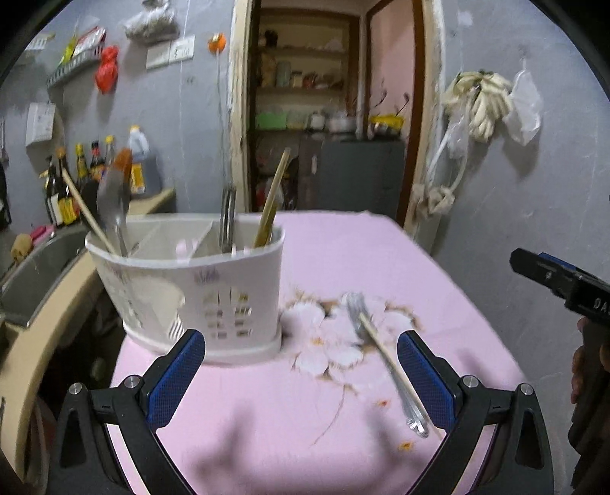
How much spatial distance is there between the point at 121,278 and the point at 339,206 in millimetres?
1176

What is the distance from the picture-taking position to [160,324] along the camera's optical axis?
0.580 feet

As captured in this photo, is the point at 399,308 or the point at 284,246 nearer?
the point at 399,308

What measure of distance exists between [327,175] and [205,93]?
2.356 feet

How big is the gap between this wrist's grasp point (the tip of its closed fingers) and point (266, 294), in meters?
0.056

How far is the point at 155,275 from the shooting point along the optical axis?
5.56 inches

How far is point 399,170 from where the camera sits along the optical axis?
1163 millimetres

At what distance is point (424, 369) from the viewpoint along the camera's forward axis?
3.04 inches

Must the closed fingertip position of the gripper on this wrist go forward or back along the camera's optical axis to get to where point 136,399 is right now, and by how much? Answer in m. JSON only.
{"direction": "back", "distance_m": 0.077}

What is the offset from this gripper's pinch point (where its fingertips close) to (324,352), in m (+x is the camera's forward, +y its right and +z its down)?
(0.097, 0.024, 0.053)

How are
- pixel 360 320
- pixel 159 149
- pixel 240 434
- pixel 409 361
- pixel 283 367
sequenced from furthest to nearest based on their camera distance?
pixel 159 149 > pixel 360 320 > pixel 283 367 > pixel 240 434 > pixel 409 361

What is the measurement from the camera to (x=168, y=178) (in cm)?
68.1

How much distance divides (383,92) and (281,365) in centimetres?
145.6

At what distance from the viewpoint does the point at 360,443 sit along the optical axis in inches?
5.79

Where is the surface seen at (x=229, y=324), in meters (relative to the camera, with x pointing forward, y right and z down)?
(0.182, -0.059, 0.049)

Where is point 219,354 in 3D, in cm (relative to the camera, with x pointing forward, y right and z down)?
(20.1, -7.7, 8.4)

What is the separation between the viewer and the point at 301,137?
4.480 feet

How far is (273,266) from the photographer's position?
0.165 meters

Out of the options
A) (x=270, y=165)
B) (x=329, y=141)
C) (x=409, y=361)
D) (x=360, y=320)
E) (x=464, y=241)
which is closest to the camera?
(x=409, y=361)

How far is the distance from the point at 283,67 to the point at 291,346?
82.67 inches

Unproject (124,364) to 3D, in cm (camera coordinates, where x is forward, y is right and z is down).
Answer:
(18.8, -19.6, 11.0)

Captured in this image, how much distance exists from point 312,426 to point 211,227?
19.1 centimetres

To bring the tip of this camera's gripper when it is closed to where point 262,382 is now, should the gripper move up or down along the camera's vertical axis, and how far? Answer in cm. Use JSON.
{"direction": "down", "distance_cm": 7.5}

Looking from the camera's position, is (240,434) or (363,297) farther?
(363,297)

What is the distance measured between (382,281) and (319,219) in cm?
21.1

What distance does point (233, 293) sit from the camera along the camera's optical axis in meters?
0.163

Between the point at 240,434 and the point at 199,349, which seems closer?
the point at 199,349
